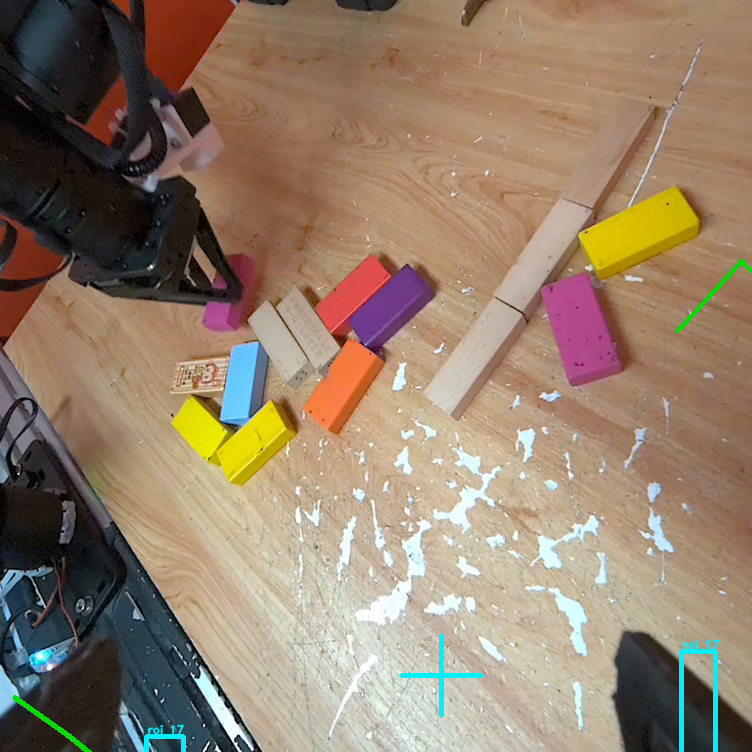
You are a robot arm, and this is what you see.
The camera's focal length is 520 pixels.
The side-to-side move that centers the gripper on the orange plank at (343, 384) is two centimetres left.
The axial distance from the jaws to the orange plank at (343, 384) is twenty-six centimetres.
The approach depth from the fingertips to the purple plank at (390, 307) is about twenty-nine centimetres.
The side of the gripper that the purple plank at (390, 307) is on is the right.
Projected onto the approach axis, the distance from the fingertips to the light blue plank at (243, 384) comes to thirty centimetres.
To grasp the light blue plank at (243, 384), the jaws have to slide left.
